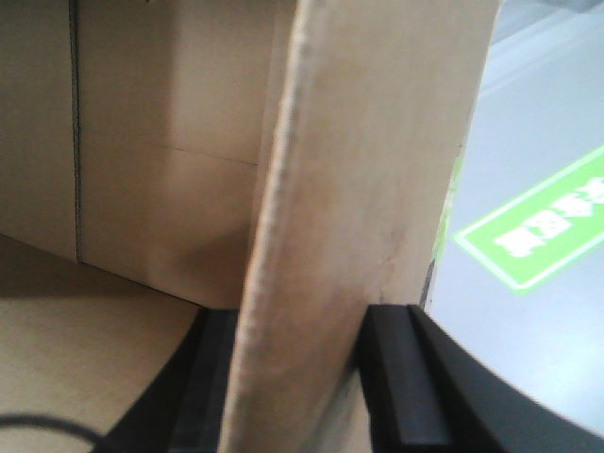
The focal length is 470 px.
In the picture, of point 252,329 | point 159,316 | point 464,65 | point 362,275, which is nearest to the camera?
point 252,329

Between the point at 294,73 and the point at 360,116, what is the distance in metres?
0.021

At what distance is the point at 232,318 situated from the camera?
0.316 feet

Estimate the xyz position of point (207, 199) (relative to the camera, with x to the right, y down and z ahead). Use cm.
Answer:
(-7.4, -0.8, 36.5)

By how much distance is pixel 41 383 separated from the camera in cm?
25.9

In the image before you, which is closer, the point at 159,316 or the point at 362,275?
the point at 362,275

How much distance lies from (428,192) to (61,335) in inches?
10.73

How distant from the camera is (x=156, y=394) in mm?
77

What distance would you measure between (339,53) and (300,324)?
4.3 centimetres

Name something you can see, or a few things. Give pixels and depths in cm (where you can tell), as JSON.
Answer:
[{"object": "green sign", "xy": [537, 226]}, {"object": "box", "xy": [369, 160], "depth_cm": 9.1}]

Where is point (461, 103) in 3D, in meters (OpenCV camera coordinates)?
(0.056, -0.038, 0.166)

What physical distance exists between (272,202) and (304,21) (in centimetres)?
2.5

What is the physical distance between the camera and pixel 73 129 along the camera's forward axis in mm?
394

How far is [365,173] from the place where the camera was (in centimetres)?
9.0

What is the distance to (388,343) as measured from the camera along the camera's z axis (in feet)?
0.291

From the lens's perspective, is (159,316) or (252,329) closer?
(252,329)

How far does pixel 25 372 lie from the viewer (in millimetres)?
268

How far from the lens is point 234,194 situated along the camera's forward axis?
35.8 cm
